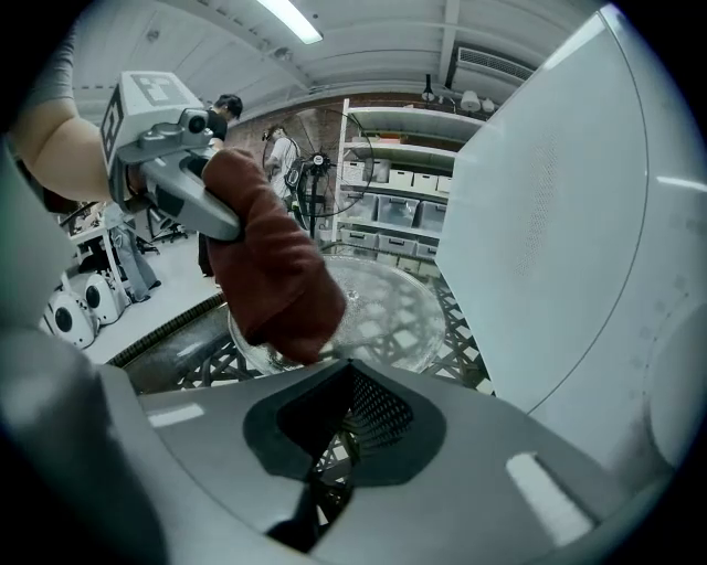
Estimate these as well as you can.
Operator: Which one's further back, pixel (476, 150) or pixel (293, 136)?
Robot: Pixel (293, 136).
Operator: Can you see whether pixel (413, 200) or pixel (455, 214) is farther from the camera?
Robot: Pixel (413, 200).
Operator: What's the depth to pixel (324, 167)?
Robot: About 3.4 feet.
